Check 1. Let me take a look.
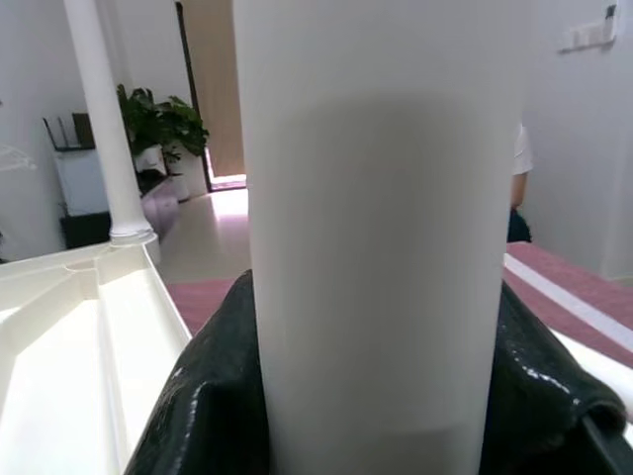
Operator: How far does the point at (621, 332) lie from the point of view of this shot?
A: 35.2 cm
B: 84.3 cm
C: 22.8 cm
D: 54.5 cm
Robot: A
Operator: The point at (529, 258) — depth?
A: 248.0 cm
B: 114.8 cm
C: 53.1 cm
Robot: C
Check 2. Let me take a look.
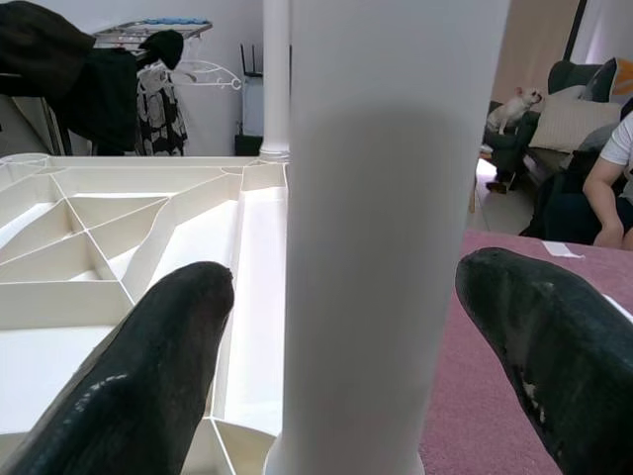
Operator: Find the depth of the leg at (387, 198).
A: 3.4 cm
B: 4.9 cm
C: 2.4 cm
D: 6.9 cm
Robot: D
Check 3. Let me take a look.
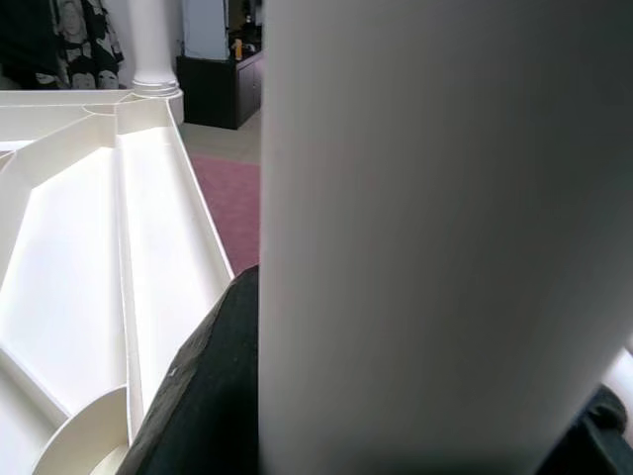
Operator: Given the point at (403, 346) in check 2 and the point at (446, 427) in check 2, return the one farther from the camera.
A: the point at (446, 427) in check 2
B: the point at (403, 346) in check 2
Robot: A
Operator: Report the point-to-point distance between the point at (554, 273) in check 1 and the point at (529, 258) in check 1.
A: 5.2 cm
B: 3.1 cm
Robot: A
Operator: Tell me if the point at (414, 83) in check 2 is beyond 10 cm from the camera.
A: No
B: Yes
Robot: A
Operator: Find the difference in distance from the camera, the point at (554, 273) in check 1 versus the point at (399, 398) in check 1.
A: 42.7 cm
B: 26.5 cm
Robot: A
